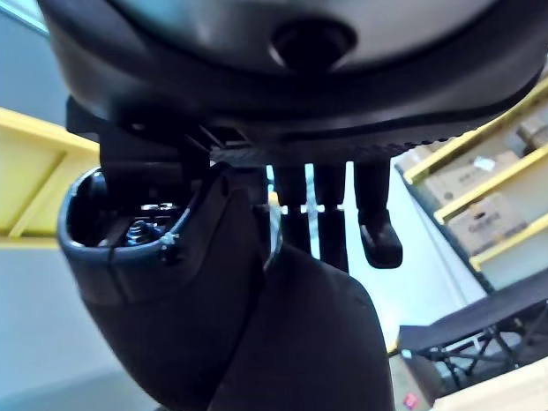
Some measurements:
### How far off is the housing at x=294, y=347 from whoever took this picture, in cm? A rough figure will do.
The housing at x=294, y=347 sits about 7 centimetres away.

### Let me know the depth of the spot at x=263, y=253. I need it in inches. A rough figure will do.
It's 4 inches away.

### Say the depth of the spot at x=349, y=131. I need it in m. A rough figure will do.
Roughly 0.06 metres.

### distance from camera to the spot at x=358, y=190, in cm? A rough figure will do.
Approximately 13 centimetres.

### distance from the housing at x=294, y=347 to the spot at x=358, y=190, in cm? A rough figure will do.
Roughly 9 centimetres.

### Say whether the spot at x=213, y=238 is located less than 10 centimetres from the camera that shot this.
yes

